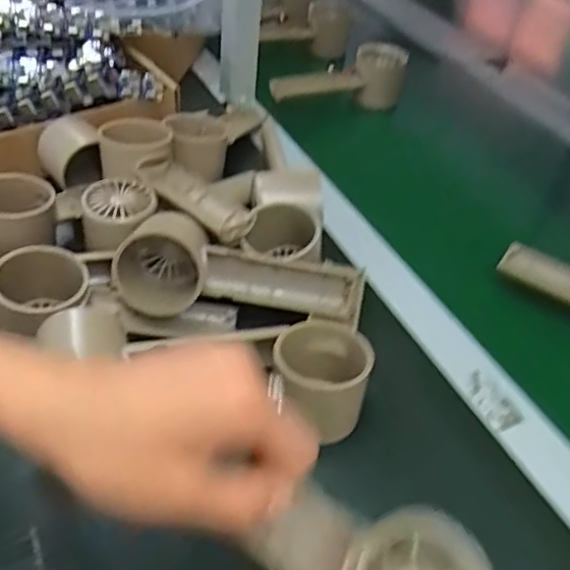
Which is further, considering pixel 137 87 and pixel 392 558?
pixel 137 87

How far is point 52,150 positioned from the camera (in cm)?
48.6

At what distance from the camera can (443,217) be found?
27.66 inches

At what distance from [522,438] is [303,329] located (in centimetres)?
16.3

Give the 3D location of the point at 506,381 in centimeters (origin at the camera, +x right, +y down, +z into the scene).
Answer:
(15.6, 6.8, 40.6)

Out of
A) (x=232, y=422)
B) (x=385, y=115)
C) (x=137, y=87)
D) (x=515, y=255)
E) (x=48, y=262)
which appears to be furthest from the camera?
(x=385, y=115)

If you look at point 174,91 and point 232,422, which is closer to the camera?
point 232,422

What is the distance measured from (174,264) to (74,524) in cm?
19.2

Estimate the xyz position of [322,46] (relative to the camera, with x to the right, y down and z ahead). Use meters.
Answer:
(0.049, -0.317, 0.765)

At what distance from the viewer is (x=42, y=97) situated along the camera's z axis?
49.7 cm

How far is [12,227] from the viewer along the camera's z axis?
1.353 feet

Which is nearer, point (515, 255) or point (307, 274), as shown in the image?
point (307, 274)

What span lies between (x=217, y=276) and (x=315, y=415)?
11.9 centimetres

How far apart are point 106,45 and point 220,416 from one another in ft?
1.485

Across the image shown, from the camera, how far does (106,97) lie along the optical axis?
0.508 meters

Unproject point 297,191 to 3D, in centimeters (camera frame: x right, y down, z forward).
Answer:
(1.0, -7.3, 45.0)

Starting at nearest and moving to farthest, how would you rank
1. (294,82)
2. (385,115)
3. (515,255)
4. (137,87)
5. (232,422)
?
(232,422) < (515,255) < (137,87) < (294,82) < (385,115)

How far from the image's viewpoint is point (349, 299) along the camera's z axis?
40.9 centimetres

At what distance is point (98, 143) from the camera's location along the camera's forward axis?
0.468 meters

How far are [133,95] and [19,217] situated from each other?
0.598 ft

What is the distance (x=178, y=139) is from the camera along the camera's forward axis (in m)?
0.481

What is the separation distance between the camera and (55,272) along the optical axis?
387 mm

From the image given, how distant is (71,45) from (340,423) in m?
0.433
